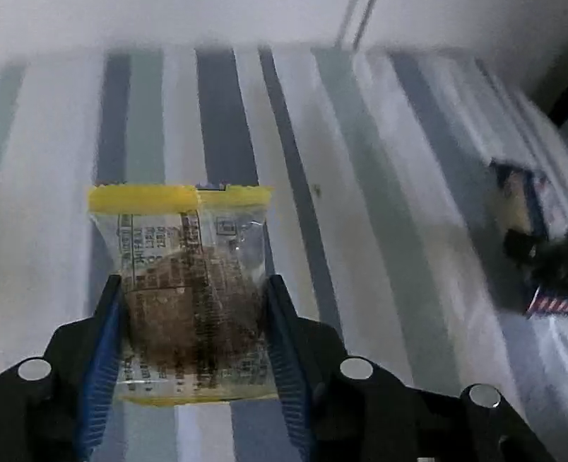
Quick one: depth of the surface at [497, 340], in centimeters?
23.3 cm.
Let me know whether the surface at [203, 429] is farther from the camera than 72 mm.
yes
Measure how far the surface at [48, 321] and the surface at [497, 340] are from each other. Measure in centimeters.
Approximately 24.2 cm.
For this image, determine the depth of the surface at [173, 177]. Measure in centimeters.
The depth is 23.6 cm.
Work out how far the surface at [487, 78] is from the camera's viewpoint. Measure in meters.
About 0.398 m from the camera.
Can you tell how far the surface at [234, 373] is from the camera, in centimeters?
About 11.6 cm.
